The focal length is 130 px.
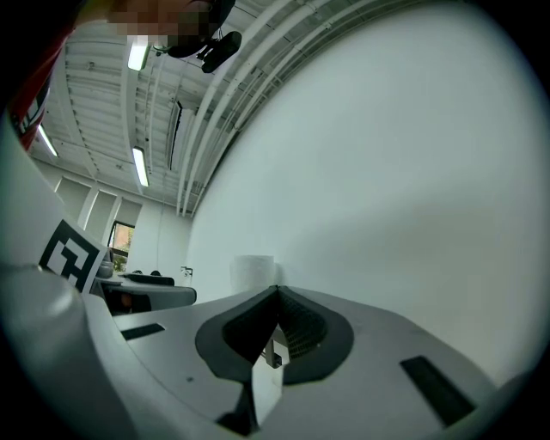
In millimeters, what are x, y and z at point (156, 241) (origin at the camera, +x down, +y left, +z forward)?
(602, 3406, 2871)

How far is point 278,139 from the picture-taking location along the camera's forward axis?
1.684 feet

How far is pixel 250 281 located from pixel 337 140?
0.360 m

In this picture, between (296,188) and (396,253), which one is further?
(296,188)

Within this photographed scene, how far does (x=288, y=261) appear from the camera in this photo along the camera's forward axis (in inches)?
11.43

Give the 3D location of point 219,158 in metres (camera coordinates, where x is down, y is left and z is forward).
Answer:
(-0.875, 0.824, 1.666)

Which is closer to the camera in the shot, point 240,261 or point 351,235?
point 351,235

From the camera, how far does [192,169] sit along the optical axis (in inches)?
72.33

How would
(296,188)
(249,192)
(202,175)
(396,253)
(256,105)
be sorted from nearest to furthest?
1. (396,253)
2. (296,188)
3. (249,192)
4. (256,105)
5. (202,175)

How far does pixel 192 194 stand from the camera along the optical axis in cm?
268.2

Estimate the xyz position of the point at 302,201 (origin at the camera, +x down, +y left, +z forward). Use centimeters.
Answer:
(-4.3, -6.0, 30.1)

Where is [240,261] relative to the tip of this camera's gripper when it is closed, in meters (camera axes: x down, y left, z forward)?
(0.030, 0.066, 0.137)

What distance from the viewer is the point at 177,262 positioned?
9.975 ft

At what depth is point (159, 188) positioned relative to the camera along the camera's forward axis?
2813 millimetres

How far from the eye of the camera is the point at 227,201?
0.859 metres

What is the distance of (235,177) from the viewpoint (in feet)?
2.898

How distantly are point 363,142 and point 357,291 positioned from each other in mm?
272

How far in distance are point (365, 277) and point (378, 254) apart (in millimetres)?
38

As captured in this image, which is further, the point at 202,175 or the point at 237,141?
the point at 202,175

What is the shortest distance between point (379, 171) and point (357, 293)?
200 millimetres

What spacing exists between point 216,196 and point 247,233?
0.966 m

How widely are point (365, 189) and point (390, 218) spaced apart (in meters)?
0.065

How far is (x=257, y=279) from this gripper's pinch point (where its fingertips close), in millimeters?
149

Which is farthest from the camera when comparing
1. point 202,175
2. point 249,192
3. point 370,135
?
point 202,175

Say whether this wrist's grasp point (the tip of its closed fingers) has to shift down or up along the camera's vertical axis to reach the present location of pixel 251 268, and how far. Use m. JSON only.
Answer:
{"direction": "down", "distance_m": 0.041}

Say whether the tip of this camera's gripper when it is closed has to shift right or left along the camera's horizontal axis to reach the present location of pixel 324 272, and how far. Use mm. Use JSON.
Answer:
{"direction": "right", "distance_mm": 92}

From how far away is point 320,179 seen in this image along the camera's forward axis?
274mm
